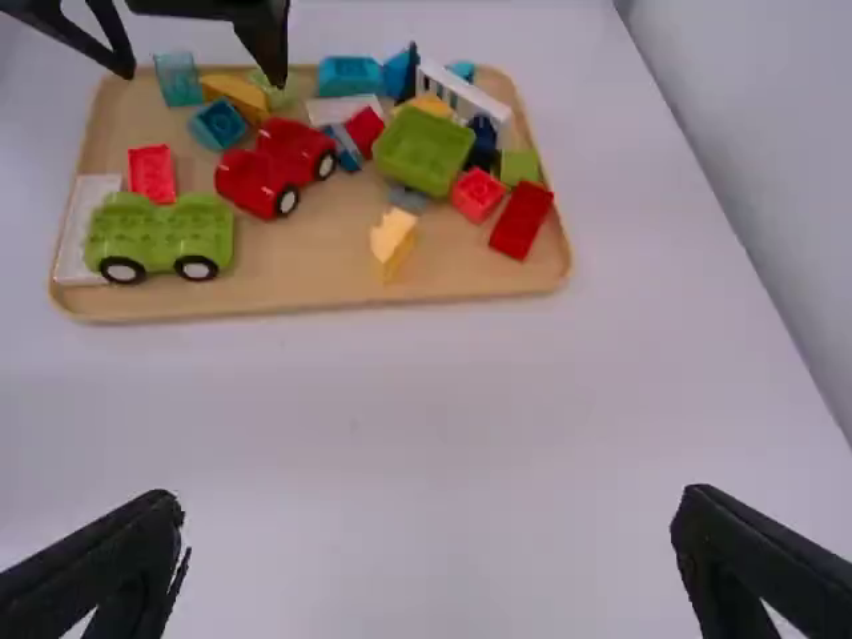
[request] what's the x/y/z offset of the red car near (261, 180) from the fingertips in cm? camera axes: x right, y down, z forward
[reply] (-12.6, -14.4, 29.7)
